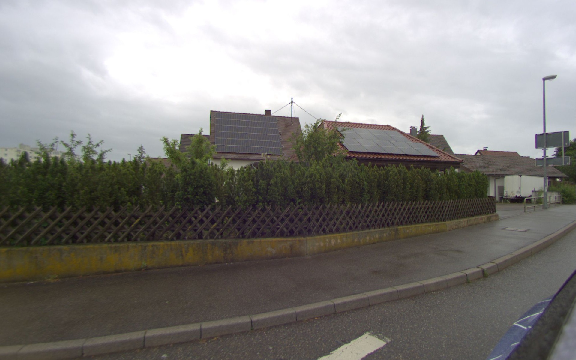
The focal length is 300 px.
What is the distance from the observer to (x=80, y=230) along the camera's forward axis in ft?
15.0

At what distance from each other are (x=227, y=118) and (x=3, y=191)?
2572 cm

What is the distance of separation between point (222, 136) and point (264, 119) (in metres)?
5.13

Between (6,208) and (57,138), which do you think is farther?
(57,138)

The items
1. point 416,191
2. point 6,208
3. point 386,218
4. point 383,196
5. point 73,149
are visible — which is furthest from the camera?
point 73,149

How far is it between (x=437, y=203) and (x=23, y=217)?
29.4 ft

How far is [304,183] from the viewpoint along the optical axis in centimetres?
607

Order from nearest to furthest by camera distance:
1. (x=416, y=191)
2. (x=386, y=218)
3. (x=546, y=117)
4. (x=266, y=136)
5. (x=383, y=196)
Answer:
(x=386, y=218)
(x=383, y=196)
(x=416, y=191)
(x=546, y=117)
(x=266, y=136)

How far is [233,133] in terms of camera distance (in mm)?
28563

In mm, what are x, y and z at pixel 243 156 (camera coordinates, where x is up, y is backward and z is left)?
(1724, -26892, 3701)

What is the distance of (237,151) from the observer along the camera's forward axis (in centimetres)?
2726

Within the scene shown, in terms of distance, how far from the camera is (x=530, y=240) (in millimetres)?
7074

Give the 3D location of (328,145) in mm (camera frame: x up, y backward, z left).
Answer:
(984, -9966, -1479)

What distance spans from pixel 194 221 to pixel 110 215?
129 cm

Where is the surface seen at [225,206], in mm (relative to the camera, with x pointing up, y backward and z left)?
(-517, -5395, 1067)

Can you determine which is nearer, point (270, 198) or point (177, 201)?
point (177, 201)

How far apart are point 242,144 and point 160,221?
917 inches

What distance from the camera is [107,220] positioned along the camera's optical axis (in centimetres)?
472

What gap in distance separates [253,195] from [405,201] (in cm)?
433

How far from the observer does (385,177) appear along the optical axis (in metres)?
7.47

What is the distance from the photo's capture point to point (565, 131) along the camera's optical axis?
17.8m

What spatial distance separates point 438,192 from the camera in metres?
8.71
